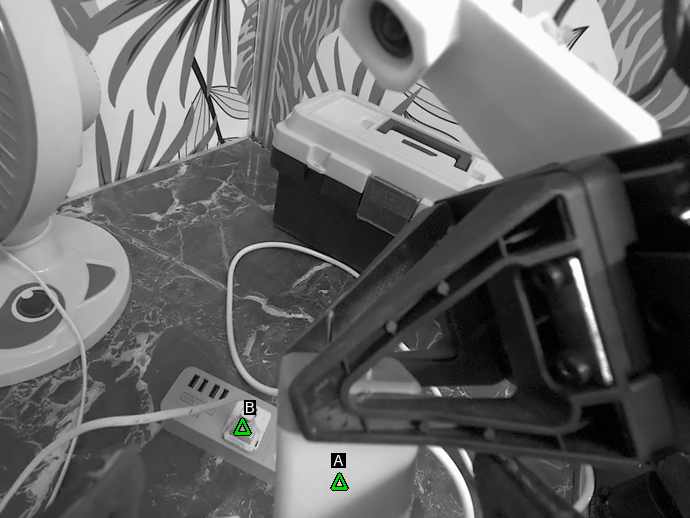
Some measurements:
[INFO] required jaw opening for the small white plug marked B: 3.4 cm
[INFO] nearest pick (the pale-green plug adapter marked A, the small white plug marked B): the pale-green plug adapter
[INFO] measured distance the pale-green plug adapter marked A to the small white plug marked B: 24.2 cm
